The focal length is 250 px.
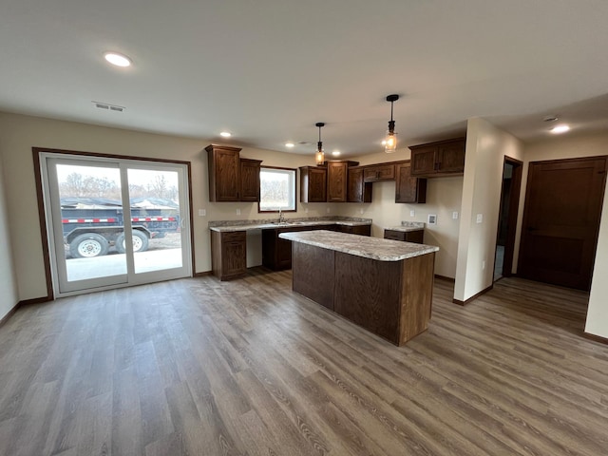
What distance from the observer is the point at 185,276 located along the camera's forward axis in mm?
4531

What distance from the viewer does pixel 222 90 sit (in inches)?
96.7

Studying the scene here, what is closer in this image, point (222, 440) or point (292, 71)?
point (222, 440)

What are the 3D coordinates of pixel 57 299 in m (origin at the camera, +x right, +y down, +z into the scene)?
(-3.47, 1.01, 3.51)

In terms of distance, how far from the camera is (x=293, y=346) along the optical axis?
2439 mm

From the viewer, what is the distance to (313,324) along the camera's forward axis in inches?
113

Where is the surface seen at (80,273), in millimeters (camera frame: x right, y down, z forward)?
(-3343, 674, 3729)

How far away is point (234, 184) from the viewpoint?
455cm

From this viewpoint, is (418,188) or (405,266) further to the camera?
(418,188)

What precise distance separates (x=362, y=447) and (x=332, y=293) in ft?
5.68

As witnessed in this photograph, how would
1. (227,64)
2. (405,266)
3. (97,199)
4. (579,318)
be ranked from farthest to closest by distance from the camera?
(97,199), (579,318), (405,266), (227,64)

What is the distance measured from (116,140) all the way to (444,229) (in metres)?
5.58

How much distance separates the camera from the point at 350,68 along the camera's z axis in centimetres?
201

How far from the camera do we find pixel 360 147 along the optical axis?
5.00m

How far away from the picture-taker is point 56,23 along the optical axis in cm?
152

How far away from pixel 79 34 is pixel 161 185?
111 inches

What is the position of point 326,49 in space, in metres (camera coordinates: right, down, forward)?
(0.16, -1.26, 1.77)

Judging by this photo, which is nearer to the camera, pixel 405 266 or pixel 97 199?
pixel 405 266

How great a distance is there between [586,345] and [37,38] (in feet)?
17.3

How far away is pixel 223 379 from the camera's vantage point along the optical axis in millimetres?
1990

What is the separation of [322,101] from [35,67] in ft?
8.07

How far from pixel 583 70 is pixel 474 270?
2.42m

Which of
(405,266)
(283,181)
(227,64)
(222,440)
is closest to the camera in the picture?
(222,440)
